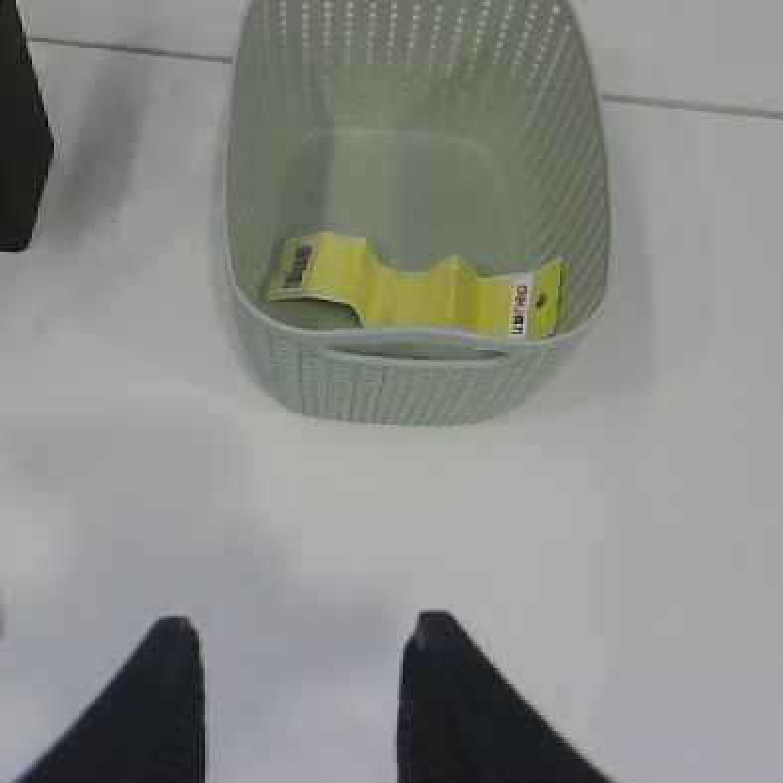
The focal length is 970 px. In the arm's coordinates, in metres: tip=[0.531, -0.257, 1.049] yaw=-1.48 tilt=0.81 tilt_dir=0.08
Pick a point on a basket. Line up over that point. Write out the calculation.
Basket: at (432, 128)
Spot straight below the gripper: (280, 769)
Offset right in the picture: about 0.084 m
Offset up in the picture: about 0.322 m
Picture right, in the arm's axes = (cos(yaw), sin(yaw)) = (cos(-1.48), sin(-1.48)) = (0.091, -0.996)
Picture up, in the arm's axes = (-sin(yaw), cos(yaw)) = (0.996, 0.091)
Move = offset right * picture right + offset up * picture up = 0.084 * (0.091, -0.996) + 0.322 * (0.996, 0.091) = (0.328, -0.054) m
Target = tip + move = (0.531, -0.257) + (0.328, -0.054) = (0.859, -0.311) m
Distance to move = sqrt(0.328^2 + (-0.054)^2) = 0.332 m
Lined up already (within 0.02 m)? 0.332 >= 0.02, so no
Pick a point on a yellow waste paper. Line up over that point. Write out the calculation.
Yellow waste paper: at (326, 267)
Spot straight below the gripper: (280, 769)
Offset right in the picture: about 0.024 m
Offset up in the picture: about 0.222 m
Picture right, in the arm's axes = (cos(yaw), sin(yaw)) = (cos(-1.48), sin(-1.48)) = (0.091, -0.996)
Picture up, in the arm's axes = (-sin(yaw), cos(yaw)) = (0.996, 0.091)
Move = offset right * picture right + offset up * picture up = 0.024 * (0.091, -0.996) + 0.222 * (0.996, 0.091) = (0.223, -0.004) m
Target = tip + move = (0.531, -0.257) + (0.223, -0.004) = (0.754, -0.261) m
Distance to move = sqrt(0.223^2 + (-0.004)^2) = 0.223 m
Lined up already (within 0.02 m)? 0.223 >= 0.02, so no
